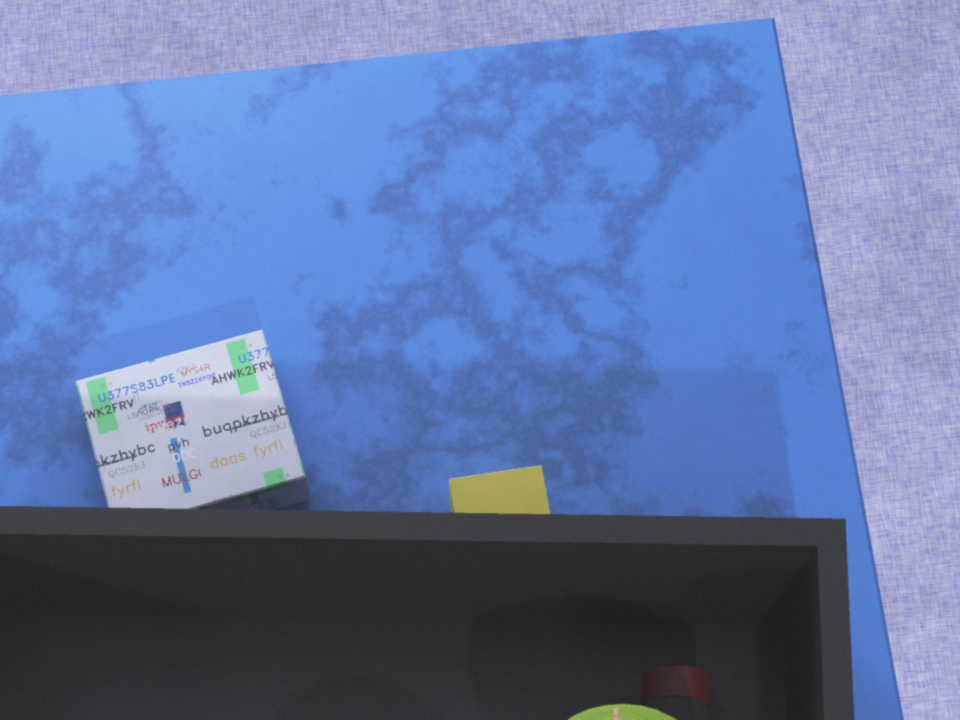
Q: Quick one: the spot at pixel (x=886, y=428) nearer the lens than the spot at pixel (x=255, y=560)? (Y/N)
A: N
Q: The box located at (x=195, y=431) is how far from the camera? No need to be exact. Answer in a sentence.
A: Along the camera's viewing axis, the box located at (x=195, y=431) is 110 centimeters out.
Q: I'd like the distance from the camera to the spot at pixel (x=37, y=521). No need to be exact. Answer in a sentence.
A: The estimated depth of the spot at pixel (x=37, y=521) from the camera is 100 centimeters.
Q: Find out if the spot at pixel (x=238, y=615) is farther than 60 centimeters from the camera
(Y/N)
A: Y
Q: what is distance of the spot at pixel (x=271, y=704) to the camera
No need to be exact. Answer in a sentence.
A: The spot at pixel (x=271, y=704) lies at roughly 109 centimeters from the camera.
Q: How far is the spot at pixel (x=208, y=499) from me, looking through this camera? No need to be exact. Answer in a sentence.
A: In this image, the depth of the spot at pixel (x=208, y=499) is roughly 109 centimeters.
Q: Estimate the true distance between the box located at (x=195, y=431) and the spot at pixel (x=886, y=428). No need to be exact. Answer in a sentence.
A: Measured point to point, the box located at (x=195, y=431) and the spot at pixel (x=886, y=428) are 97 centimeters apart.
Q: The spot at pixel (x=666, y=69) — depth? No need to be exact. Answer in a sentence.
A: From the viewpoint of this photo, the spot at pixel (x=666, y=69) is 121 centimeters away.
